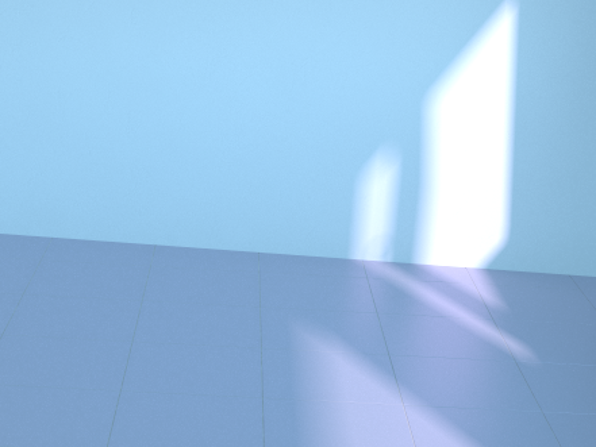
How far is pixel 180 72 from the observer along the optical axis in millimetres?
4313

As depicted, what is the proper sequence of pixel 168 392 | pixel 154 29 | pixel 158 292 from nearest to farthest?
pixel 168 392 < pixel 158 292 < pixel 154 29

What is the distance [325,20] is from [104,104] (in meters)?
0.85

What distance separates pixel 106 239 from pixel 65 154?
1.16ft

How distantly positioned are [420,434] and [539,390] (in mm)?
502

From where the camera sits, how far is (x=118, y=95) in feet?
14.2

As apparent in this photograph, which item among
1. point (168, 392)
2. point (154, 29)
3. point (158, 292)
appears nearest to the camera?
point (168, 392)

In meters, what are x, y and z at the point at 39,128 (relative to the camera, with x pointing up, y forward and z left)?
(0.34, 4.38, 0.94)

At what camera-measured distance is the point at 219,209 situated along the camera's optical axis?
14.6 ft

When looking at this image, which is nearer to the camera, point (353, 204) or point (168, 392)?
point (168, 392)

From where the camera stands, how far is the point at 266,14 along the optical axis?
4293mm

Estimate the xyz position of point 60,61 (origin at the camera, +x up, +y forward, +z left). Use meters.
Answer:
(0.58, 4.31, 0.85)

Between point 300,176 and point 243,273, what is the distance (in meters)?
0.43

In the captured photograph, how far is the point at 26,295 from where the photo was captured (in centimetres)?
390

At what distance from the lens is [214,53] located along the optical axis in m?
4.31

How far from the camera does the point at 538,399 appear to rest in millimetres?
3398

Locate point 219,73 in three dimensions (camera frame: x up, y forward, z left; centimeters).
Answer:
(54, 432, 28)

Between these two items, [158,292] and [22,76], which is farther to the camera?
[22,76]

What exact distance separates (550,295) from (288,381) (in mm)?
1291

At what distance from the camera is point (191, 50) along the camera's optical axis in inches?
169

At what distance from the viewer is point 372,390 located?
337cm

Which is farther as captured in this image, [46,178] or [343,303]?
[46,178]

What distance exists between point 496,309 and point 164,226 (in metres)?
1.27
